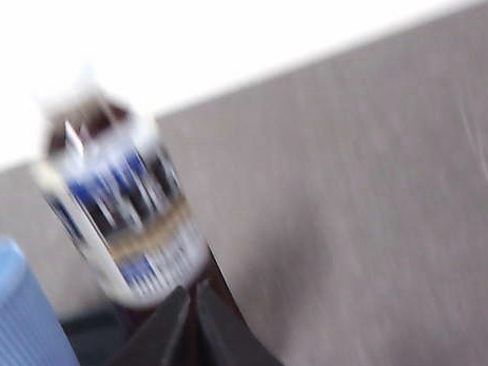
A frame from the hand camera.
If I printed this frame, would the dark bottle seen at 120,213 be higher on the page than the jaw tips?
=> yes
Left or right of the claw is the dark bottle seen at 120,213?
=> left
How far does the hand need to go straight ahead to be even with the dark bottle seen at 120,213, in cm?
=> 8.3 cm
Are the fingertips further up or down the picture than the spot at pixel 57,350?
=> up
